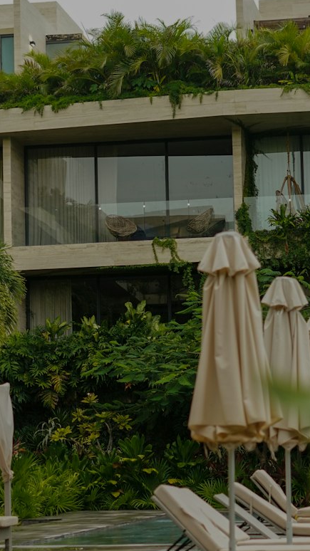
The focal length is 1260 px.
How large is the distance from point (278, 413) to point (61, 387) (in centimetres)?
1685

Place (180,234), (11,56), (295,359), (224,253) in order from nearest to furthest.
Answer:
(224,253), (295,359), (180,234), (11,56)

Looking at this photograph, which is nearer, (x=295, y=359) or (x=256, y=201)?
(x=295, y=359)

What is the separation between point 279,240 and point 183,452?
5486mm

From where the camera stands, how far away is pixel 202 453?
2335 cm

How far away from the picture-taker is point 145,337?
25362mm

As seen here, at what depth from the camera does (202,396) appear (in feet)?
27.5

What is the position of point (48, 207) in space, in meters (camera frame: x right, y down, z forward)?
(-2.47, -1.57, 29.21)

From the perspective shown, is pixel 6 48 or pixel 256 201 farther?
pixel 6 48

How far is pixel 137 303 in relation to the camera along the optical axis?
28.5 meters

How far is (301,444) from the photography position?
11554mm

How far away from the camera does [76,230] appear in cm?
2836

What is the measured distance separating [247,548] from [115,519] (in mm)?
11198

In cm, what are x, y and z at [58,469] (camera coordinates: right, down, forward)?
(-179, 360, 2329)

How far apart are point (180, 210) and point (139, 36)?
385 centimetres

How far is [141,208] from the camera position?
2771 centimetres

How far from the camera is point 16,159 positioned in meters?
29.5

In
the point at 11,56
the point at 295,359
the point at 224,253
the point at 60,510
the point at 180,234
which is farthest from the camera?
the point at 11,56

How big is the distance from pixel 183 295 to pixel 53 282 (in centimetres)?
347

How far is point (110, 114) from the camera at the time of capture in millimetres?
27956

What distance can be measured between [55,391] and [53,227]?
499 cm

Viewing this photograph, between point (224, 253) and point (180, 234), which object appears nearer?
point (224, 253)

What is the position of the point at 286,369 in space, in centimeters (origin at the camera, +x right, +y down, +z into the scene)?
(106, 75, 1016)
